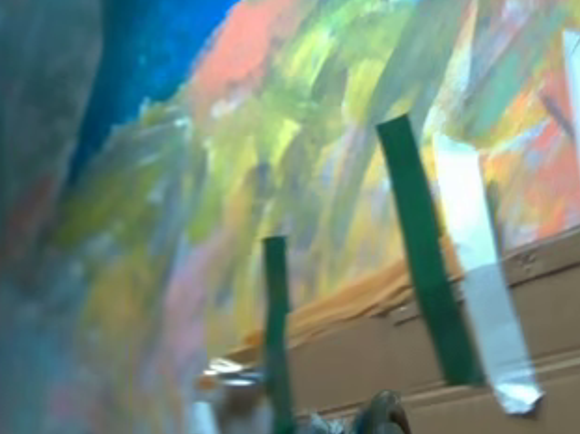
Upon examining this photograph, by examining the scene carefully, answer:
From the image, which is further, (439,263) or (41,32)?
(41,32)

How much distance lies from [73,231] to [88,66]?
1.040 feet

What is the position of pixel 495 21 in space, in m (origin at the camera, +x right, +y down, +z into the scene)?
(0.199, -0.190, 0.569)

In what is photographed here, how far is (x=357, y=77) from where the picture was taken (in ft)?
2.298

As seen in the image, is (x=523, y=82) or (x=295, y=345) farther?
(x=295, y=345)

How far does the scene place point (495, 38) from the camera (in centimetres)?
56.9

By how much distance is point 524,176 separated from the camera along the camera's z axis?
54.2cm

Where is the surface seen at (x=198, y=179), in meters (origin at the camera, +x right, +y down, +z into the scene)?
(-0.133, -0.055, 0.932)

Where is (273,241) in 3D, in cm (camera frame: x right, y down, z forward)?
(-2.0, 3.2, 80.4)

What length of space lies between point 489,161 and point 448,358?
0.203 metres

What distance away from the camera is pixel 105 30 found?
1.147 metres

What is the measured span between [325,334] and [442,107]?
30.3 centimetres

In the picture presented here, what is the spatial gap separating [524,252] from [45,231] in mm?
1061

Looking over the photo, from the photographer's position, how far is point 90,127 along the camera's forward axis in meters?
1.183

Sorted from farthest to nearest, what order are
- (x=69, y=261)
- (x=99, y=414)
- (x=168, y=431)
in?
(x=69, y=261)
(x=99, y=414)
(x=168, y=431)

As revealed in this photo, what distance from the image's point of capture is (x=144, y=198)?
104.4 cm

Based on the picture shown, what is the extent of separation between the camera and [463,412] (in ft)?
1.914

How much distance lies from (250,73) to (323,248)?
274 millimetres

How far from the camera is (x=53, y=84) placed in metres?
1.301

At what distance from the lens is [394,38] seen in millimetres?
662

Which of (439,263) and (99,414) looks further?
(99,414)

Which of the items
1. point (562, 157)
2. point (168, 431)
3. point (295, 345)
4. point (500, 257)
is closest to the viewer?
point (562, 157)

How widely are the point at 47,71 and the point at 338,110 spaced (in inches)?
32.90
